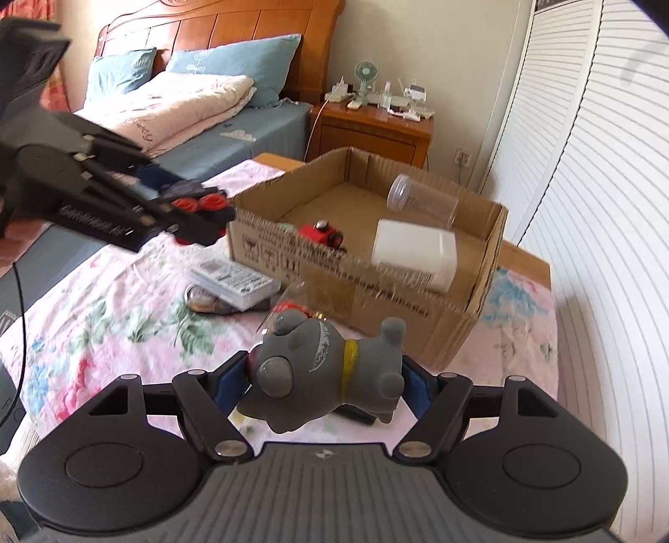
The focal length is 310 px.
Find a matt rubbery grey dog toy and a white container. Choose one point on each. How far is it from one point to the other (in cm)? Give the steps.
Matt rubbery grey dog toy: pixel (303, 370), depth: about 10.6 cm
White container: pixel (426, 249), depth: about 28.7 cm
Difference in the image plane: about 12.3 cm
Depth difference = 28.7 - 10.6 = 18.1 cm
Total distance = sqrt(difference in the image plane^2 + depth difference^2) = sqrt(12.3^2 + 18.1^2) = 21.9 cm
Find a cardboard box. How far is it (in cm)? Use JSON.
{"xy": [345, 187], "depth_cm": 45.8}
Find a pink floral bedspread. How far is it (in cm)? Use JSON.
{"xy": [117, 315], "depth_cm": 27.1}
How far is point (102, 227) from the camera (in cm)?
11.3
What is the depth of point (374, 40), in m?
1.08
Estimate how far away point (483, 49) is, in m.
0.95
